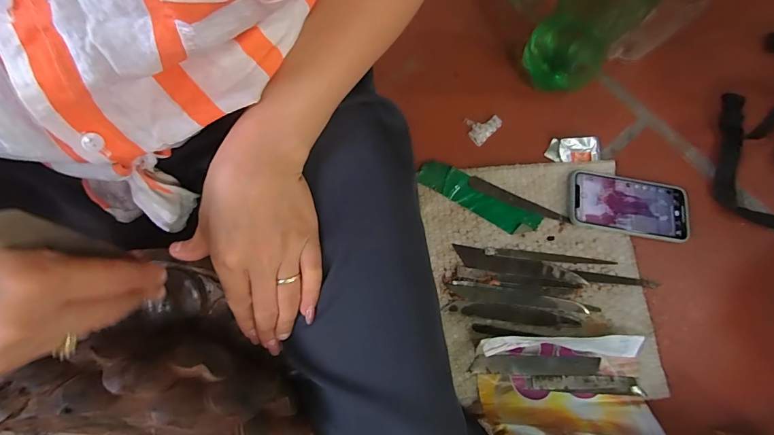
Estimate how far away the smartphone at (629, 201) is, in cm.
50.9
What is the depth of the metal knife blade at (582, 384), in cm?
45.1
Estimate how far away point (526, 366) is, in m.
0.451
